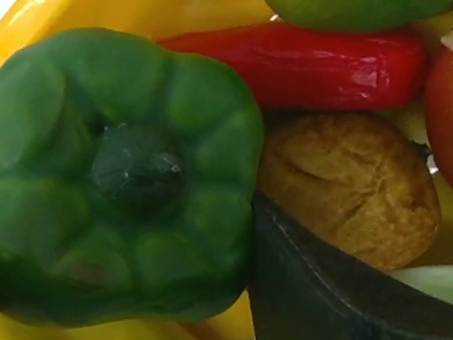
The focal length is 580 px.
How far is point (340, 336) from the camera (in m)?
0.074
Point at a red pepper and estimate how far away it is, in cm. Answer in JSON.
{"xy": [296, 68], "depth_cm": 15.8}
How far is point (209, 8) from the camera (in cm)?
18.9
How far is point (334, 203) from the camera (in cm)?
15.1
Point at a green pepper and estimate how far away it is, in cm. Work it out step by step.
Location: (119, 144)
Opposite edges: (119, 33), (119, 318)
Apparent size = 318 - 33 = 285 px
True size ≈ 5.9 cm
Distance from the camera = focal length · true size / apparent size = 580 · 5.9 / 285 = 12.0 cm
